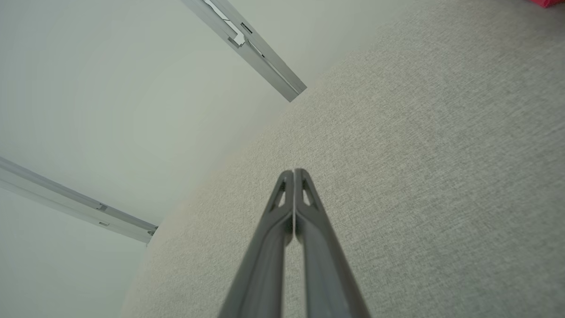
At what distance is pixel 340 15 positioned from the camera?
59.2cm

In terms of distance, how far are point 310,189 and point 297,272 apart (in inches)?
5.27

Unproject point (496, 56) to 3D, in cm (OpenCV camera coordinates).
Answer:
(16.5, -7.9, 16.9)

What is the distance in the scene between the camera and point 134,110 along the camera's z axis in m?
0.767

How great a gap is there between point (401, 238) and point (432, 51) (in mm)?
187

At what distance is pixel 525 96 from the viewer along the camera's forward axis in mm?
141

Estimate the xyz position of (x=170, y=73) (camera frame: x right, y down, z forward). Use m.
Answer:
(-0.339, -0.257, 0.688)

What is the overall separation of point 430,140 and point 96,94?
0.916 m

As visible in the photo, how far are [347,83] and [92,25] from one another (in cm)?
71.4

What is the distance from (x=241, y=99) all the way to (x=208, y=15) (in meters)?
0.247

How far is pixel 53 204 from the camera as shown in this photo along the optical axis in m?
0.925

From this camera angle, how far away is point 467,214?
13.4 centimetres

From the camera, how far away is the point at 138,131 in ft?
2.692

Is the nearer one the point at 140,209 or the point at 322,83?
the point at 322,83

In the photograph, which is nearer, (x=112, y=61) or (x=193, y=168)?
(x=112, y=61)

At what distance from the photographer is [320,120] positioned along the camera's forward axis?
0.296 meters

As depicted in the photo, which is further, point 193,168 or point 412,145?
point 193,168

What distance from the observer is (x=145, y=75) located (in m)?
0.690

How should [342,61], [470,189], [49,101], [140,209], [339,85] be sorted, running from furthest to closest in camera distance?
[140,209] → [49,101] → [342,61] → [339,85] → [470,189]

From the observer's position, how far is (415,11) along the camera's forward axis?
0.952 ft

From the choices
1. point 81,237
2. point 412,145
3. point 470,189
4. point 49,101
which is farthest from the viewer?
point 81,237

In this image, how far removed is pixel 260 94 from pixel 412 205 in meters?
0.646

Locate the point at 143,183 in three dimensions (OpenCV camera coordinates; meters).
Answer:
(-0.605, 0.106, 0.999)
